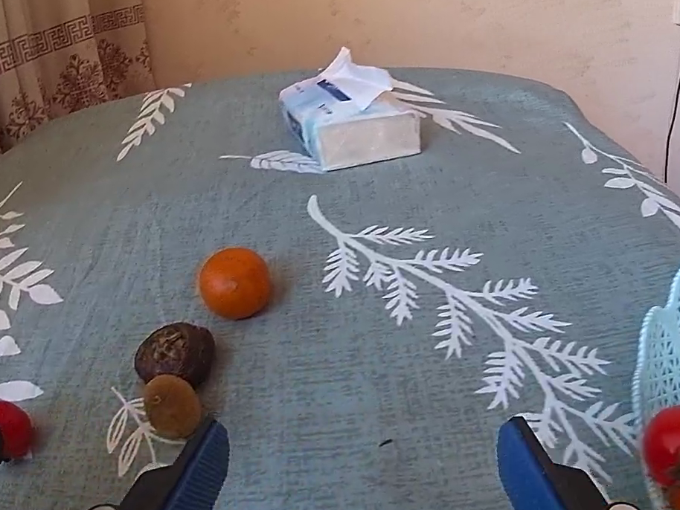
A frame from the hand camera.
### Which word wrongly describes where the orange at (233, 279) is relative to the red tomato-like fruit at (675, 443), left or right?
right

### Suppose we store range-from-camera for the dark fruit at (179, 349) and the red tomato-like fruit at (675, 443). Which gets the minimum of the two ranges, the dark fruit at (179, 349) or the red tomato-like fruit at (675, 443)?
the red tomato-like fruit

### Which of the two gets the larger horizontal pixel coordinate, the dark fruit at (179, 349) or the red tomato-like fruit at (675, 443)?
the red tomato-like fruit

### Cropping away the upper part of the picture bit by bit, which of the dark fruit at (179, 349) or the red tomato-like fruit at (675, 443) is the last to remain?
the red tomato-like fruit

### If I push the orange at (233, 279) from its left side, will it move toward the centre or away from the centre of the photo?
toward the centre

